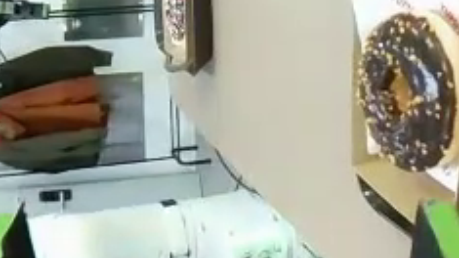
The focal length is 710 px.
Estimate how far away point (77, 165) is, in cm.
434.9
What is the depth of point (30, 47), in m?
4.435
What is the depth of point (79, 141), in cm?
429.8
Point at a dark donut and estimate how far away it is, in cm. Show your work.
Position in the image: (411, 131)
Edges: (407, 14), (407, 169)
Apparent span = 169 - 14 = 155 px
True span ≈ 9.0 cm
Depth = focal length · true span / apparent span = 710 · 9.0 / 155 = 41.2 cm
